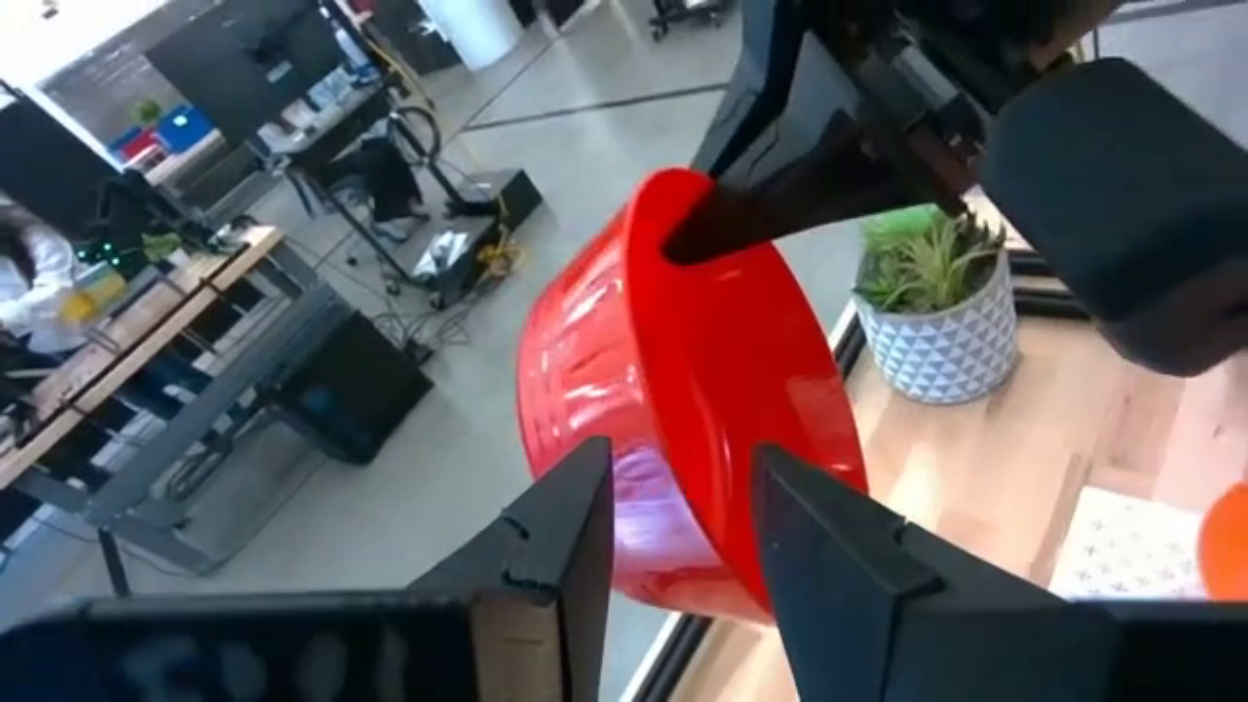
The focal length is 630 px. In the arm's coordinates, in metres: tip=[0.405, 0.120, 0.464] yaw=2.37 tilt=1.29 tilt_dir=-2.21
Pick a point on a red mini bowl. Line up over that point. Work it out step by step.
Red mini bowl: pixel (677, 363)
Where the gripper would land: below the picture
Gap right in the picture ≈ -0.016 m
Gap up in the picture ≈ 0.091 m
Picture right, in the arm's axes = (cos(yaw), sin(yaw)) = (cos(2.37), sin(2.37)) = (-0.717, 0.697)
Picture up, in the arm's axes = (-sin(yaw), cos(yaw)) = (-0.697, -0.717)
Move = gap right · picture right + gap up · picture up = -0.016 · (-0.717, 0.697) + 0.091 · (-0.697, -0.717) = (-0.052, -0.076) m
Target = tip + move = (0.405, 0.120) + (-0.052, -0.076) = (0.353, 0.044) m
Distance to move = √((-0.052)² + (-0.076)²) = 0.092 m
Lined up already (within 0.02 m)? 0.092 ≥ 0.02, so no
